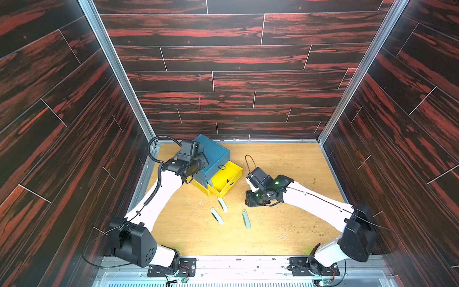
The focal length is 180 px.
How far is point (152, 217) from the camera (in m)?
0.452
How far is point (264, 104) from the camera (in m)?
0.984
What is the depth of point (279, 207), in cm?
93.1
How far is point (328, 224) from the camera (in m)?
0.485
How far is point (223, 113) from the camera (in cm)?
106.8
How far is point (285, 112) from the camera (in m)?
1.076
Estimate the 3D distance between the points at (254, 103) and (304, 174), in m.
0.516
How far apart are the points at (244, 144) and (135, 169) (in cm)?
71.2
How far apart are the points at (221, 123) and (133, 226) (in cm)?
83.4
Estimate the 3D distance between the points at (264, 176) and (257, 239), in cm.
37.3
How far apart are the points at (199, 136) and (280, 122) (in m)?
0.537
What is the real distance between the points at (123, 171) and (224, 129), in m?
0.642
